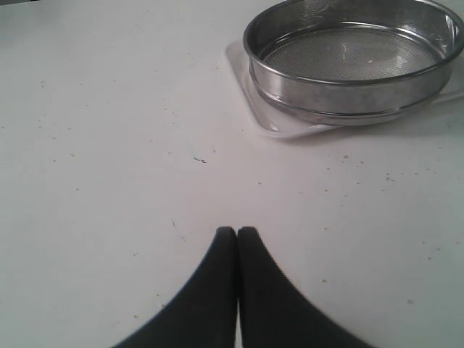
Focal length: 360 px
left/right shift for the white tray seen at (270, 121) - 3.7 centimeters to the right.
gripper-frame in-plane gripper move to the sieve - 11.5 centimeters to the right; 3.1 centimeters up.
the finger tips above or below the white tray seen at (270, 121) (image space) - Below.
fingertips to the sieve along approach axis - 31.7 centimeters.
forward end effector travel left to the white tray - 24.3 centimeters.
